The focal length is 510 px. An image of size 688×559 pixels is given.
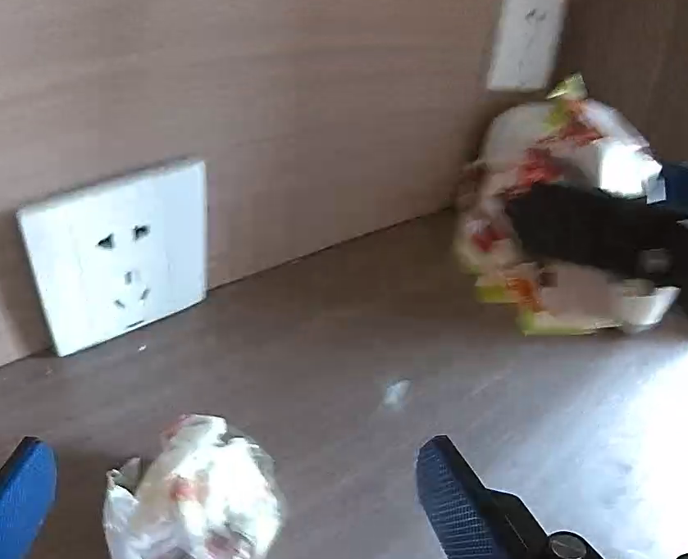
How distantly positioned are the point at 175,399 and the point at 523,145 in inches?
10.65

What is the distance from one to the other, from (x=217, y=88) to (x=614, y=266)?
0.166 metres

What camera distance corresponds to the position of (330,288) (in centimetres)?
29.4

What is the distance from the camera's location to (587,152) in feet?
0.407

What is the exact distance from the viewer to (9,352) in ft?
0.658

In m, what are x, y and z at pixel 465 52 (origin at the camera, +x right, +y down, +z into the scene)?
(0.082, -0.141, 0.290)

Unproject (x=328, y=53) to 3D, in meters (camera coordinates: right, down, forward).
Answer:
(-0.003, -0.108, 0.226)

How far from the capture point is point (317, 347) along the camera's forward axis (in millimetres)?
258

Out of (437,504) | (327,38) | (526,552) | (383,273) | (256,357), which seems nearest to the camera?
(526,552)

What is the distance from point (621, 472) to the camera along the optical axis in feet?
0.752

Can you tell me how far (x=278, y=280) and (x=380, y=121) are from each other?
0.358 ft

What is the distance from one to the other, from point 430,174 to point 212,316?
17.8 cm

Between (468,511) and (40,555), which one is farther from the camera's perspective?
(40,555)

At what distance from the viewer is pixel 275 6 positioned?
0.634 ft

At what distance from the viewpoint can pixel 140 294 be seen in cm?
22.7

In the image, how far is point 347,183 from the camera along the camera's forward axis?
0.954 ft

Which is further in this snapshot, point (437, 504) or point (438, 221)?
point (438, 221)

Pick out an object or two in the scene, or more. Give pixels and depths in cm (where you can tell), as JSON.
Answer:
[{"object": "white socket plate", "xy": [116, 255], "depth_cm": 20.3}, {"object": "small crumpled clear wrapper ball", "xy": [193, 517]}, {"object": "small white scrap", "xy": [394, 394], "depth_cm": 24.3}]
